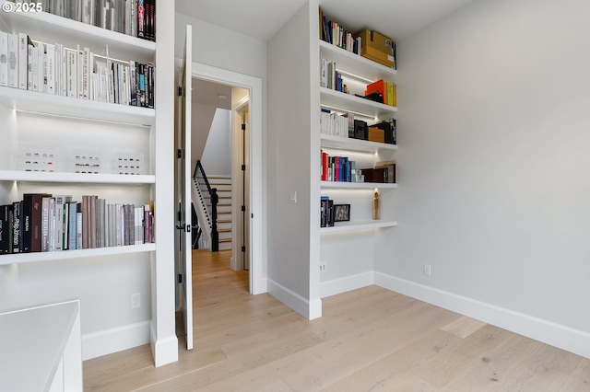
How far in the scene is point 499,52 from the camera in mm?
2514

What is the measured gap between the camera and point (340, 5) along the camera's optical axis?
2.74 m

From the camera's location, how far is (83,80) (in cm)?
175

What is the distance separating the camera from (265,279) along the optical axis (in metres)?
3.39

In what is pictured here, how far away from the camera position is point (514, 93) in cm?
242

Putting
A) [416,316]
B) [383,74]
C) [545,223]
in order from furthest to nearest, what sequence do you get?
[383,74] > [416,316] > [545,223]

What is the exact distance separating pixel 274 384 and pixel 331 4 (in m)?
3.20

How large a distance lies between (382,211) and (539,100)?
186 centimetres

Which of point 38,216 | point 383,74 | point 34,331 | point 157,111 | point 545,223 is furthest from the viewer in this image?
point 383,74

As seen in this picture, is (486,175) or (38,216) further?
(486,175)

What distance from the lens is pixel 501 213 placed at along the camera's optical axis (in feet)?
8.27

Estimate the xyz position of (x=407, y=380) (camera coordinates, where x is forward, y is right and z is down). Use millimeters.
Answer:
(1776, 705, 1164)

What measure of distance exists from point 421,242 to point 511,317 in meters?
1.00

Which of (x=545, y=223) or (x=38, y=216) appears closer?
(x=38, y=216)

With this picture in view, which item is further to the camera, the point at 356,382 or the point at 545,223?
the point at 545,223

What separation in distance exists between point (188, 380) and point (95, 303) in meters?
0.91

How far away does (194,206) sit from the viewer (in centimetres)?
705

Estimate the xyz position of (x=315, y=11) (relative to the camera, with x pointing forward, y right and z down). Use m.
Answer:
(2.69, 0.20, -1.76)

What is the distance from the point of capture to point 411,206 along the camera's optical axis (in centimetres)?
325

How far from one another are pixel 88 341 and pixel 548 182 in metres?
3.68

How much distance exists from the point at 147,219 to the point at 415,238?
2718mm

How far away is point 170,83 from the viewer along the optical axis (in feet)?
6.45

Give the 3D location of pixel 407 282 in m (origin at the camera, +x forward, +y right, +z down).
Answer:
(3.26, 1.30, 1.01)
